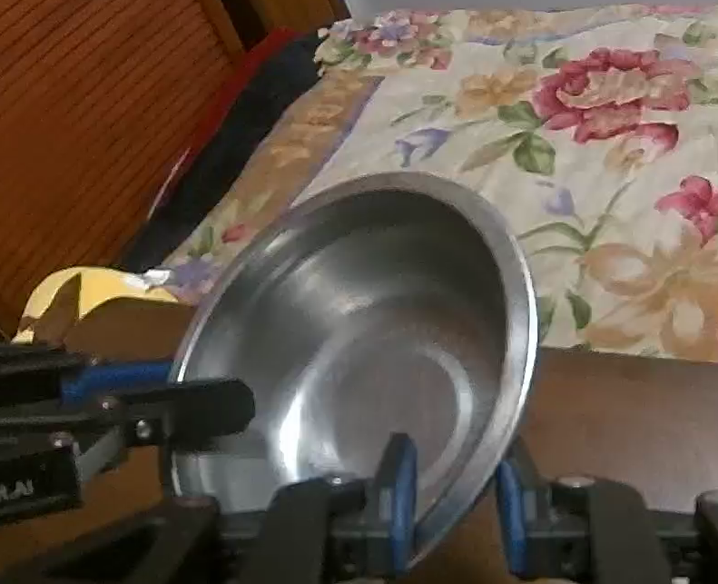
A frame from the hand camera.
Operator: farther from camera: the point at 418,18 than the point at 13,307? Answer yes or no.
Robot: Yes.
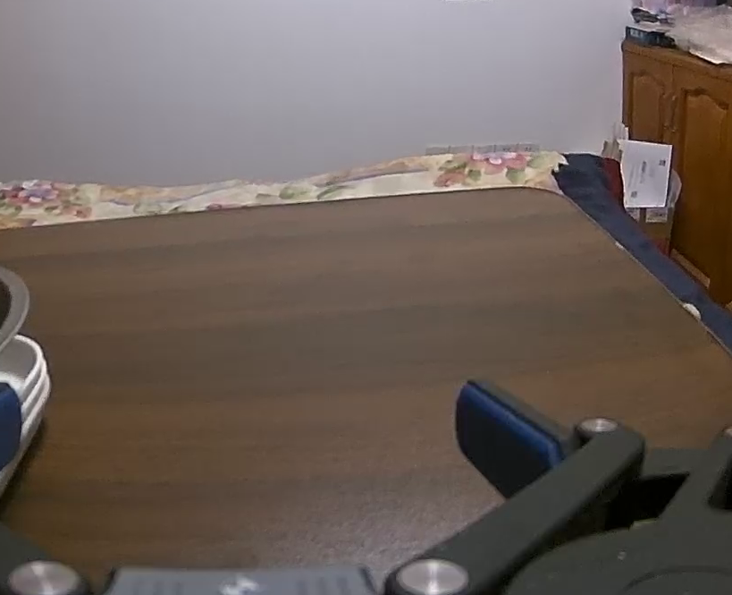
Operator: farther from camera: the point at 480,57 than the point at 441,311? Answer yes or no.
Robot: Yes.
